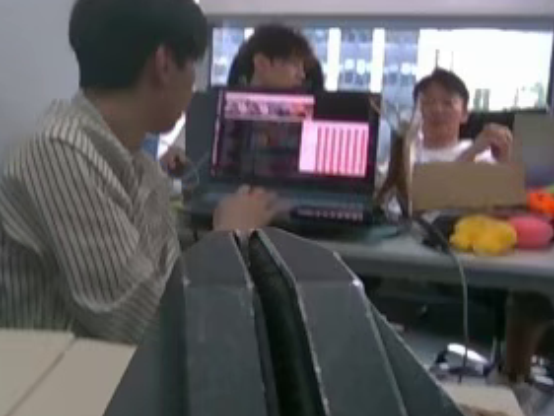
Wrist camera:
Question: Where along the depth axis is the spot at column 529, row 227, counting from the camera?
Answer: I'd say 129.4 cm.

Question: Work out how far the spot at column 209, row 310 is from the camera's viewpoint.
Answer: Approximately 7.3 cm.

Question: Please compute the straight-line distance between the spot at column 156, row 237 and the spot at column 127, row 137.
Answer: Straight line: 14.1 cm.

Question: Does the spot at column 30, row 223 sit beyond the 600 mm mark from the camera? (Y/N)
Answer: Y

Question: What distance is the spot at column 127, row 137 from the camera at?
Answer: 103.5 cm from the camera.

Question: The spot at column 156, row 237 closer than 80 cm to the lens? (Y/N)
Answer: N

